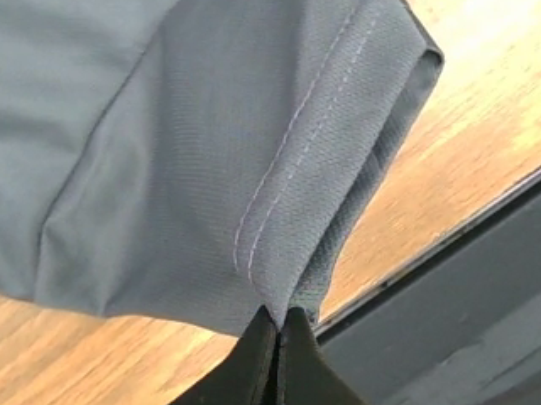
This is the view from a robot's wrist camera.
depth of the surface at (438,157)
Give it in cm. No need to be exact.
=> 26 cm
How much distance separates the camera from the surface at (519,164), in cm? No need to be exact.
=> 26 cm
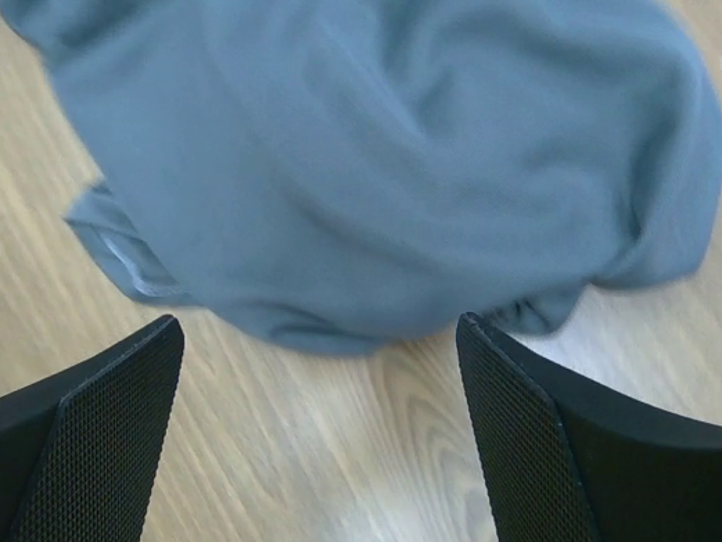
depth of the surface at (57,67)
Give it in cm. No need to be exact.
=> 25 cm
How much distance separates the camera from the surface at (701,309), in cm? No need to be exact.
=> 23 cm
